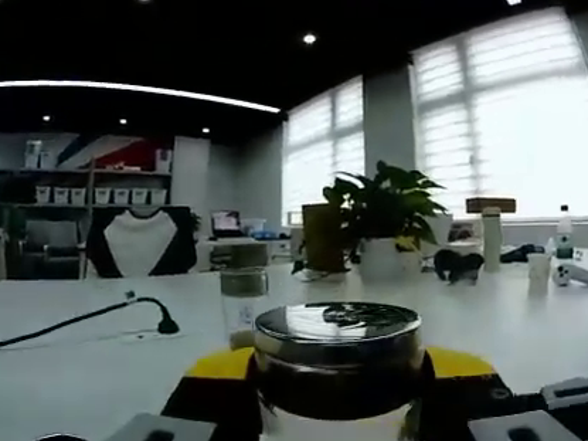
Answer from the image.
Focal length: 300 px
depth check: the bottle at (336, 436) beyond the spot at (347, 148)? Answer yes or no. no
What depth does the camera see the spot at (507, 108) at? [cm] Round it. Depth: 177 centimetres.
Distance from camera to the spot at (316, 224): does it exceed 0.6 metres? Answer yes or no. yes
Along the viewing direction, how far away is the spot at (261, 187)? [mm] 4939 millimetres or so.
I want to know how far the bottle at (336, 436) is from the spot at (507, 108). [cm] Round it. Just about 254 centimetres.
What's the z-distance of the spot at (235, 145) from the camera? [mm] The depth is 5533 millimetres.
